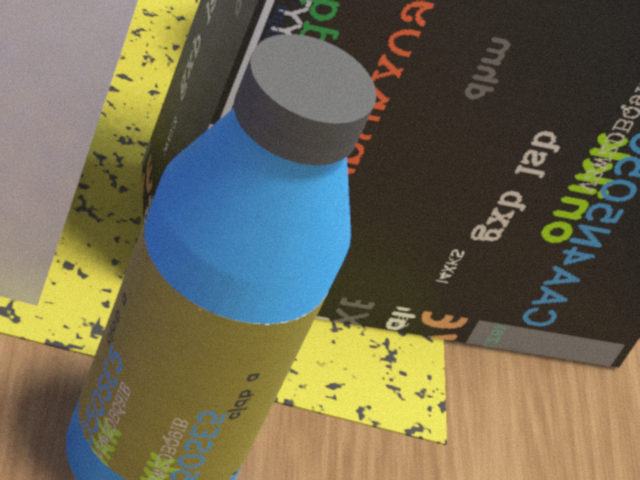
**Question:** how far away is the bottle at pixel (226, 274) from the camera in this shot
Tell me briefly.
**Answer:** The bottle at pixel (226, 274) has a depth from the camera of 40 cm.

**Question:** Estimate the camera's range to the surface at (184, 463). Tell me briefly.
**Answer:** The distance between the lens and the surface at (184, 463) is 44 cm.

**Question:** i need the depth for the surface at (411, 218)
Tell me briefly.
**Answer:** The camera is separated from the surface at (411, 218) by 51 cm.

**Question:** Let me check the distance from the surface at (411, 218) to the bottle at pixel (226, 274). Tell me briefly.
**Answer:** Going straight from the surface at (411, 218) to the bottle at pixel (226, 274) covers 12 cm.

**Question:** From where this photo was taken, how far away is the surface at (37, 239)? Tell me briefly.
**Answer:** Measured from the camera, the surface at (37, 239) is 48 cm away.

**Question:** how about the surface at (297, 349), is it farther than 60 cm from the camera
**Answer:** No

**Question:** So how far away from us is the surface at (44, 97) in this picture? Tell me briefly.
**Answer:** The depth of the surface at (44, 97) is 45 cm.

